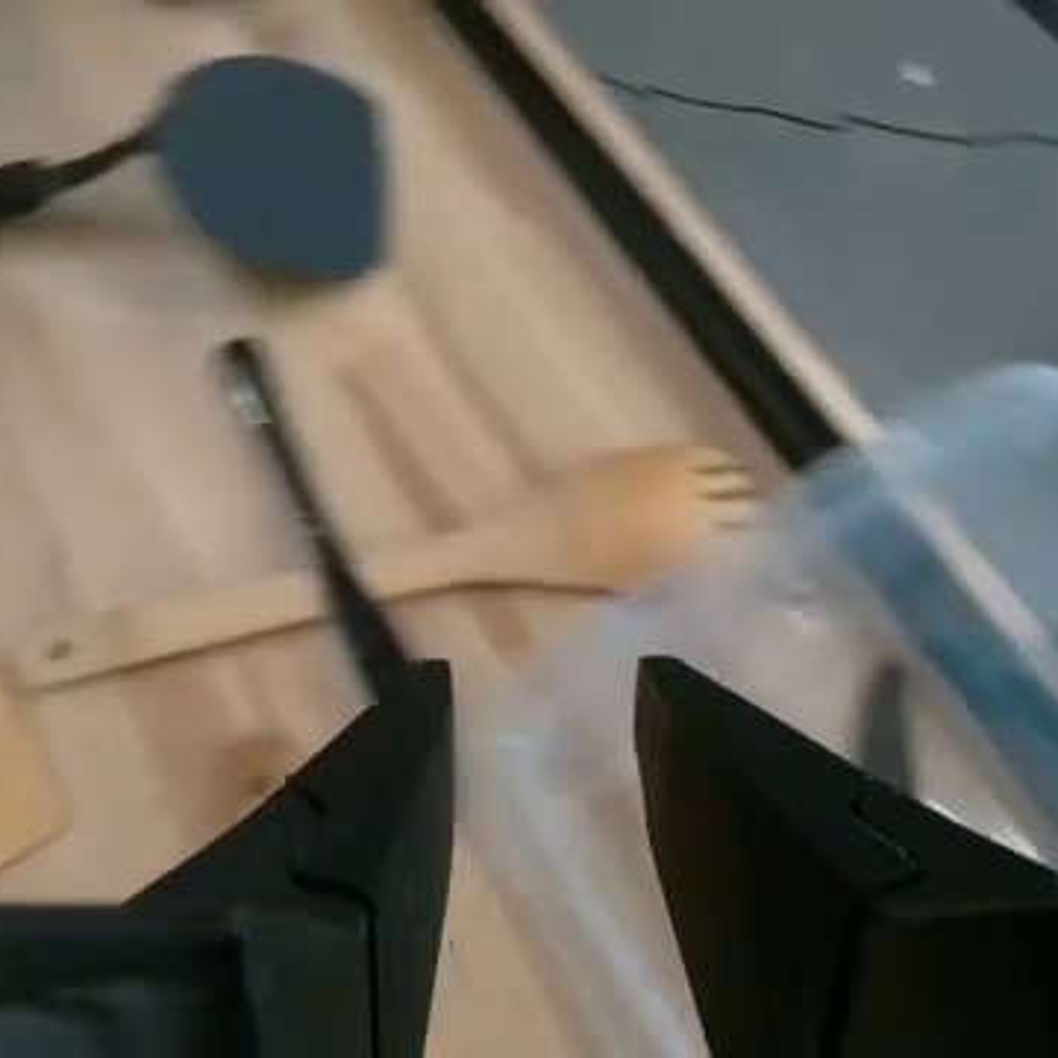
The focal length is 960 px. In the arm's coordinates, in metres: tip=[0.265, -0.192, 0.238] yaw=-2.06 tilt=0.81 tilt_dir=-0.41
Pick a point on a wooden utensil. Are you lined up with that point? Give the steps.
Wooden utensil: at (642, 504)
Where the gripper would land if lowered straight down: (551, 891)
Offset right in the image ≈ 0.041 m
Offset up in the image ≈ 0.143 m
Image right, in the arm's axes = (cos(yaw), sin(yaw)) = (cos(-2.06), sin(-2.06)) = (-0.470, -0.883)
Image up, in the arm's axes = (-sin(yaw), cos(yaw)) = (0.883, -0.470)
Move = offset right · image right + offset up · image up = 0.041 · (-0.470, -0.883) + 0.143 · (0.883, -0.470) = (0.107, -0.103) m
Target = tip + move = (0.265, -0.192) + (0.107, -0.103) = (0.372, -0.295) m
Distance to move = √(0.107² + (-0.103)²) = 0.149 m
Lined up (within 0.02 m)? 0.149 ≥ 0.02, so no
